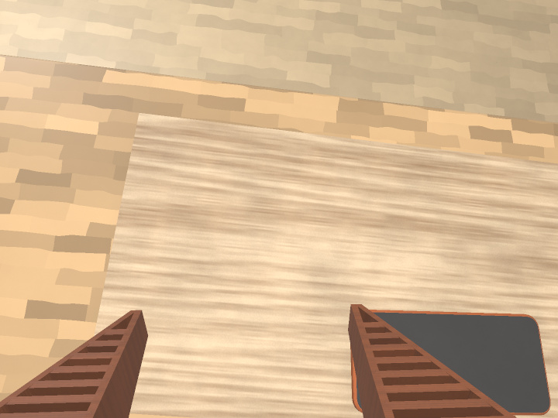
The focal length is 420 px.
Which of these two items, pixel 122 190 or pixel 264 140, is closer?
pixel 122 190

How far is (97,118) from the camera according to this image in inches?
14.13

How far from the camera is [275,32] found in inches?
45.95

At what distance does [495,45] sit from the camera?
1.238 m

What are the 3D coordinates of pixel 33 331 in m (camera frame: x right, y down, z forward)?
(-0.178, 0.089, 0.304)

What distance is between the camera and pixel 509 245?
363mm

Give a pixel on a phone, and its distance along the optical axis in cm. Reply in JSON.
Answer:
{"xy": [480, 354], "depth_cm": 32.4}

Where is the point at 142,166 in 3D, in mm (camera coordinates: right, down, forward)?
(-113, -36, 349)

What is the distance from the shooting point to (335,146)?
14.69 inches

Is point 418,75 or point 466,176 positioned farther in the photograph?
point 418,75

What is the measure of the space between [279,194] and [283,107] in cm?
8.5

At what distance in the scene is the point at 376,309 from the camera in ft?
1.096

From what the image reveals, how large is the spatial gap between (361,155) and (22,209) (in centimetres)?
28.2

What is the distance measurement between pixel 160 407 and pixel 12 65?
312mm

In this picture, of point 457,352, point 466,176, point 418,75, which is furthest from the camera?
point 418,75

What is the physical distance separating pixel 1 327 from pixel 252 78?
36.58 inches

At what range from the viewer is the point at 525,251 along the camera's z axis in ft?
1.191

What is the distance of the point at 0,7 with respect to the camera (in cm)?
109.8
